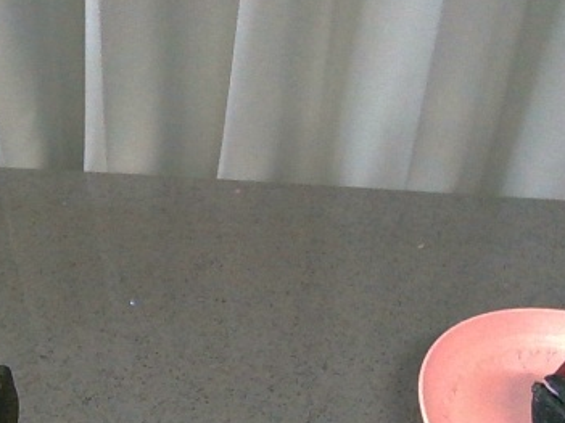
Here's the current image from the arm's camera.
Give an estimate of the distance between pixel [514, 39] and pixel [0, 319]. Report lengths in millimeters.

Roughly 551 mm

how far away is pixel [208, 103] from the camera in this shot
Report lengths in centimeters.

Roughly 70.6 cm

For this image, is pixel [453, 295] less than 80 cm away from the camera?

Yes

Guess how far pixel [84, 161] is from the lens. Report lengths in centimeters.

Roughly 73.1 cm

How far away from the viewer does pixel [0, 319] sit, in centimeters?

Roughly 48.8 cm

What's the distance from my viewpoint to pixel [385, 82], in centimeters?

Roughly 68.0 cm

